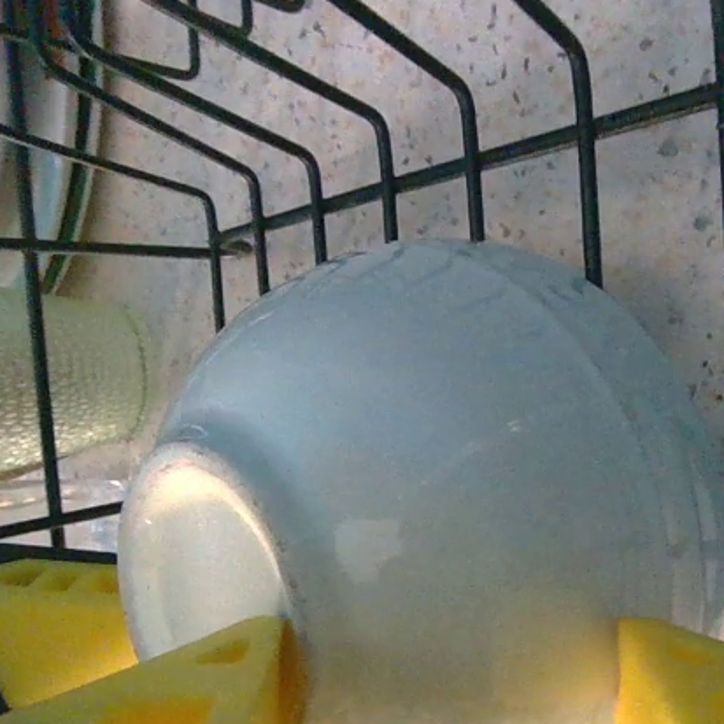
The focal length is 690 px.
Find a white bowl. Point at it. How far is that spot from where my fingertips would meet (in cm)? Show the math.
Where the fingertips would meet: pixel (459, 656), depth ≈ 9.3 cm
White bowl: pixel (433, 456), depth ≈ 8.8 cm
Forward = object depth − fingertip depth = 8.8 − 9.3 = -0.5 cm
Right of the fingertips ≈ -0.3 cm
Down from the fingertips ≈ -2.8 cm
Total distance = √(forward² + right² + down²) = √((-0.5)² + (-0.3)² + (-2.8)²) = 2.9 cm
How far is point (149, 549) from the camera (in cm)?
10.7
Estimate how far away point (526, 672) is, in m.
0.090
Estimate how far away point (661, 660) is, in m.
0.078
